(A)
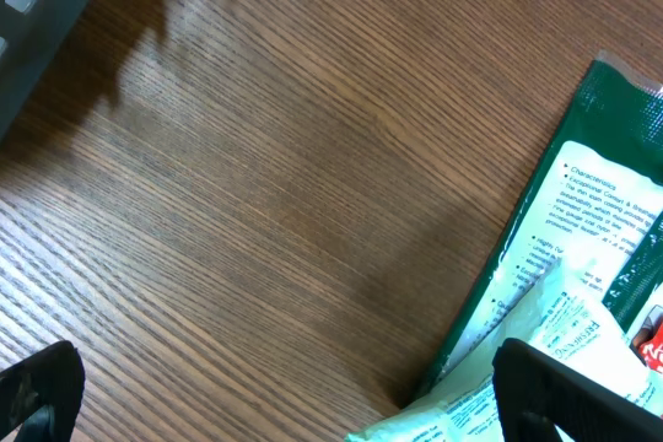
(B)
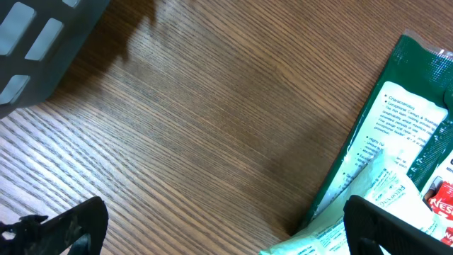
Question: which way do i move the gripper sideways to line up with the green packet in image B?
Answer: right

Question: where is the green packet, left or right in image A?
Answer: right

